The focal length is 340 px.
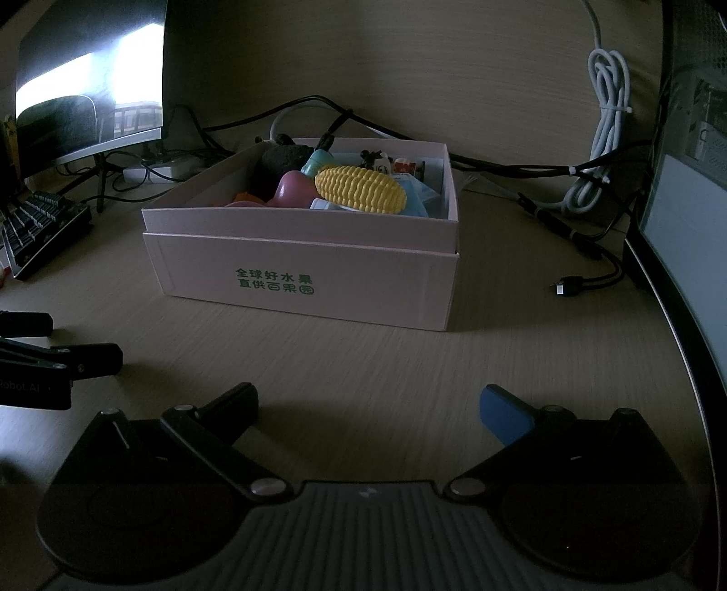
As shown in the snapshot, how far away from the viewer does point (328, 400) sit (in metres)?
0.152

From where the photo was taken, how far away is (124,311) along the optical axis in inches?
7.85

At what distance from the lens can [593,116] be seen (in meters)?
0.261

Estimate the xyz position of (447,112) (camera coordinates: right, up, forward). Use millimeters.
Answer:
(84, 219, 326)

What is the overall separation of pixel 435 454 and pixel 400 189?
0.157 metres

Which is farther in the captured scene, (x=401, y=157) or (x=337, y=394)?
(x=401, y=157)

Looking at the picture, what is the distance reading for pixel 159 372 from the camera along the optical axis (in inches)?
6.28

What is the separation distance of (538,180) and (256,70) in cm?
38.6

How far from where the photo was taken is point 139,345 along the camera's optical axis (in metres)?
0.174

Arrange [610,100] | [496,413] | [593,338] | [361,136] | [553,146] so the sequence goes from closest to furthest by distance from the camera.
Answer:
[496,413] → [593,338] → [610,100] → [553,146] → [361,136]

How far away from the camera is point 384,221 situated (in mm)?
156

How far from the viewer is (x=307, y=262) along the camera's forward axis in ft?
0.573

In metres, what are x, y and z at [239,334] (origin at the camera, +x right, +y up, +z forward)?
(-0.076, -0.014, 0.185)

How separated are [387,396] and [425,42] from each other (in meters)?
0.359

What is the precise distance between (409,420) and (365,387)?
2.7cm

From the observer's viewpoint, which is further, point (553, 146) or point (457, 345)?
point (553, 146)

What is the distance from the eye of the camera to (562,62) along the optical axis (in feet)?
0.787

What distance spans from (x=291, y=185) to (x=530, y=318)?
0.615ft

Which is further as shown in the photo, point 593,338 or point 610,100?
point 610,100

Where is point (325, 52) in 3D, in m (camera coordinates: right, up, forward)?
(-0.056, 0.310, 0.321)

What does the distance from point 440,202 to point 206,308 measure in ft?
0.596

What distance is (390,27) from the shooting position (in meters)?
0.283

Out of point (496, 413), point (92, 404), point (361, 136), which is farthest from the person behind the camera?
point (361, 136)
